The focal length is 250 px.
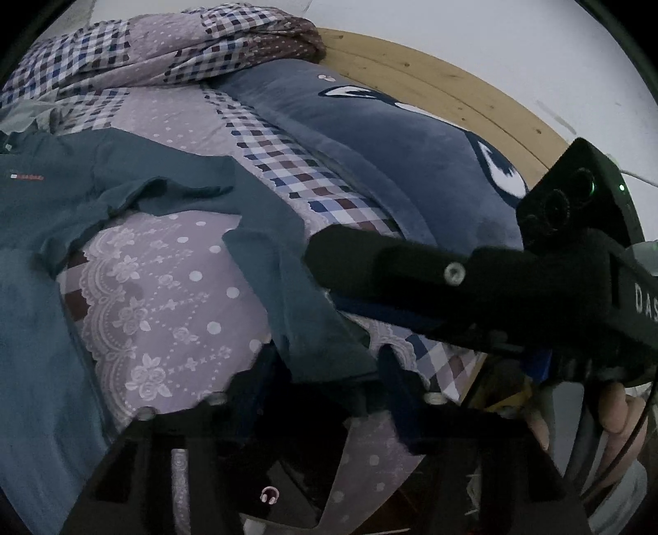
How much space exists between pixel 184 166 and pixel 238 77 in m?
0.64

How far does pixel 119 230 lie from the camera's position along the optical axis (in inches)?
6.86

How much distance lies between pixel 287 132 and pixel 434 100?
1.417 ft

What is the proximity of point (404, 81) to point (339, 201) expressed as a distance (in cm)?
58.2

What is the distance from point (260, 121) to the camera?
504 millimetres

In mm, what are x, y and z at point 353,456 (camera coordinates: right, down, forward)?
(19, 117, 146)

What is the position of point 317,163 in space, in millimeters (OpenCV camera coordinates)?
(-15, -220, 433)

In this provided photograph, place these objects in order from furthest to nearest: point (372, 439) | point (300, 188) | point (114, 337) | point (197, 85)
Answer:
1. point (197, 85)
2. point (300, 188)
3. point (372, 439)
4. point (114, 337)

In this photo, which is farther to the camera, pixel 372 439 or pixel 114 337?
pixel 372 439

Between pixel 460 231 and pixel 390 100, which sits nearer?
pixel 460 231

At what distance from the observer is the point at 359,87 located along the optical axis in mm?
463

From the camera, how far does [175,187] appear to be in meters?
0.23

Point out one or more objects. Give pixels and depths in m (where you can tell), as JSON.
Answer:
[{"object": "teal T-shirt", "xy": [123, 177], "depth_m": 0.206}, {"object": "bunched checked quilt", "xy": [165, 50]}, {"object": "small chest logo", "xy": [27, 177]}, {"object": "navy plush pillow", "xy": [391, 157], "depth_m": 0.340}, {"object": "wooden headboard", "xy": [452, 82], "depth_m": 0.476}, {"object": "lilac bedspread", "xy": [173, 288], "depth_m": 0.168}]

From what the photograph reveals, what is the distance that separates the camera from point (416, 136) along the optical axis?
0.32 m

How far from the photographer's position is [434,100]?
0.53 meters

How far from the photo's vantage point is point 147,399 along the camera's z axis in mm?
113

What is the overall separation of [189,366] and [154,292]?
0.06 m

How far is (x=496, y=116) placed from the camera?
1.434 feet
